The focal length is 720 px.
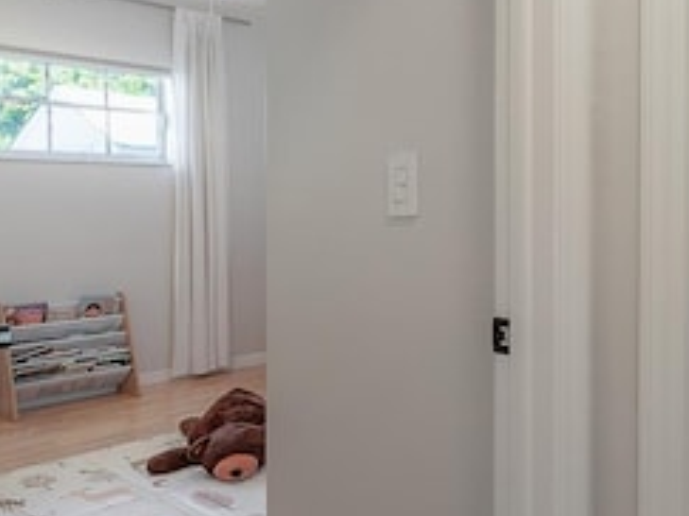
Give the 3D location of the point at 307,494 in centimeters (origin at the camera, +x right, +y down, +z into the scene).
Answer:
(-6, 53, 171)

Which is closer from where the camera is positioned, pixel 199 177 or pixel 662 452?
pixel 662 452

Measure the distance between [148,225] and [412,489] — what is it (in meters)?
4.16

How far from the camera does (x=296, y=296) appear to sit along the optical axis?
170 cm

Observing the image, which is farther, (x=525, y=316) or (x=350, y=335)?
(x=350, y=335)

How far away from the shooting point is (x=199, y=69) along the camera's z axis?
5307 mm

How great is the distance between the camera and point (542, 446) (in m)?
1.03

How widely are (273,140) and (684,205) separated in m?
1.05

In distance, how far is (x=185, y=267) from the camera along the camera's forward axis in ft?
17.6

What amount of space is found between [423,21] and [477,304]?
54 cm

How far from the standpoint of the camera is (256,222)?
572 cm

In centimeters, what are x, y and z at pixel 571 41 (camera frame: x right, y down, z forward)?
(33, -31, 99)

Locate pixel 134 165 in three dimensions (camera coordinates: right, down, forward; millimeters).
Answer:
(-1254, -608, 5238)

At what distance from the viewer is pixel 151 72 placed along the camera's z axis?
17.3 feet

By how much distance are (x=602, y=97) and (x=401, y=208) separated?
0.49m

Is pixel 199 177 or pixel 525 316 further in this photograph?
pixel 199 177

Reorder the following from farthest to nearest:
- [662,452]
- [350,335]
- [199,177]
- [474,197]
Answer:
[199,177] > [350,335] > [474,197] > [662,452]

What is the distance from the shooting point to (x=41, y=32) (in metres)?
4.88

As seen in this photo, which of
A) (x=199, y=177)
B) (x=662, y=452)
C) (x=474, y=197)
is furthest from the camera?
(x=199, y=177)

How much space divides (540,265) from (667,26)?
1.26 ft

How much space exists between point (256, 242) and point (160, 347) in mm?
977

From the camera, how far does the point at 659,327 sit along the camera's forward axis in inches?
37.4

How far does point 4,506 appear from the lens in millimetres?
3241
